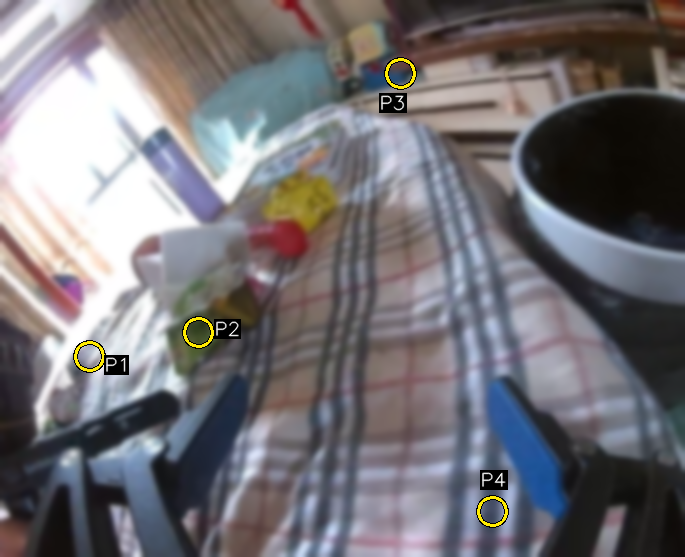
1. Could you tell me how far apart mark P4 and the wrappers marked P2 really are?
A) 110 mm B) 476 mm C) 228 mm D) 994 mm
C)
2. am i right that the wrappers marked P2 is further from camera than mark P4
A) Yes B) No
A)
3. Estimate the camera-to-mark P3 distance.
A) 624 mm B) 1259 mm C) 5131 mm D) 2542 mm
B)
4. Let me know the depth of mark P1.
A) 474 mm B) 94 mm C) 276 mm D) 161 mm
A)
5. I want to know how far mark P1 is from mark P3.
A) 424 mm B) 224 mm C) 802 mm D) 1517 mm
D)
